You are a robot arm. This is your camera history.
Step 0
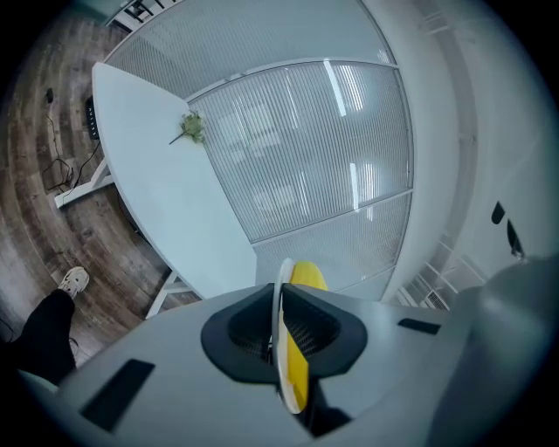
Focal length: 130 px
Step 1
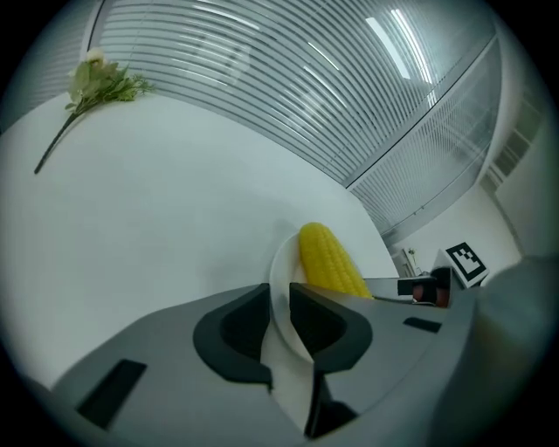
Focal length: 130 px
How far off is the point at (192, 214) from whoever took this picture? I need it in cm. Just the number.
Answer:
10.4
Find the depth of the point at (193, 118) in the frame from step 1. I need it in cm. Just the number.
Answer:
19.7
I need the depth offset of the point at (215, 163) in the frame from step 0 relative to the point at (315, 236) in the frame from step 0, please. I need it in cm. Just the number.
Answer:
-32.9
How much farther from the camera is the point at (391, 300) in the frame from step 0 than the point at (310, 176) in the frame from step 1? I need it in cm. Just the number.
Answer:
173.9
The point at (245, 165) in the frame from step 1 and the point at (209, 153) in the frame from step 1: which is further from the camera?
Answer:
point at (245, 165) in the frame from step 1
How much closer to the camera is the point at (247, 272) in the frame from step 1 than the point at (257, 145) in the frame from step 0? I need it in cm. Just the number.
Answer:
61.2
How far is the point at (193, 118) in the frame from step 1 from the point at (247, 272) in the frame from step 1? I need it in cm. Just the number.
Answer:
30.5
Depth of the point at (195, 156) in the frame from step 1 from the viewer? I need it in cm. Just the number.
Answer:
14.5
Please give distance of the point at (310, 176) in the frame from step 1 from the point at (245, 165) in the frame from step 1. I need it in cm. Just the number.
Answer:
22.0
